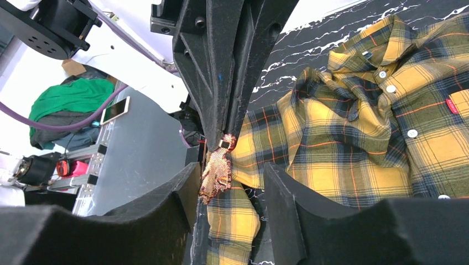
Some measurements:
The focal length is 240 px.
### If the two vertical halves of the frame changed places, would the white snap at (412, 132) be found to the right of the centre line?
no

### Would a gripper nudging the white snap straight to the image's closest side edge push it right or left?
right

